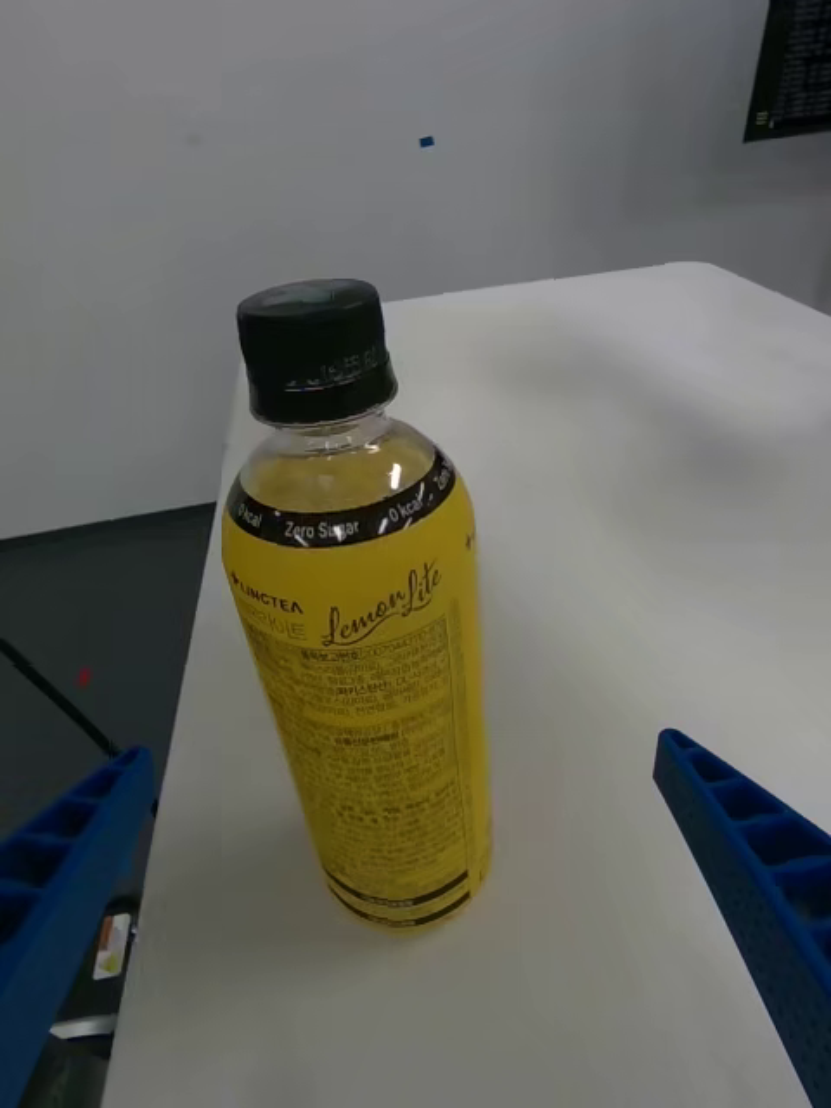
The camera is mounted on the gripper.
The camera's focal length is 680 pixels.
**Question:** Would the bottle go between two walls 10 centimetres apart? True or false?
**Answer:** true

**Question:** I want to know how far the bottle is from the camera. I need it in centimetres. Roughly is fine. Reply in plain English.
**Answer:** Looks like 14 centimetres.

